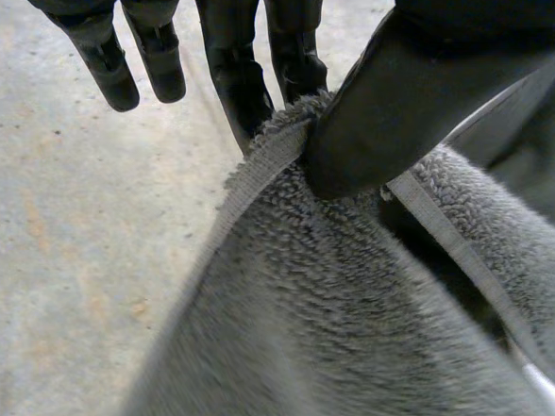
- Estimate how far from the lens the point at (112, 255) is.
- About 0.605 m.
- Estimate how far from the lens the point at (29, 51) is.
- About 0.695 m.
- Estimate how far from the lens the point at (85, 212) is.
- About 0.617 m.
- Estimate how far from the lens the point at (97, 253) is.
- About 0.602 m.
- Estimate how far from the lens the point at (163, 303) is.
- About 0.600 m.
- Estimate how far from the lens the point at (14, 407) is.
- About 0.523 m.
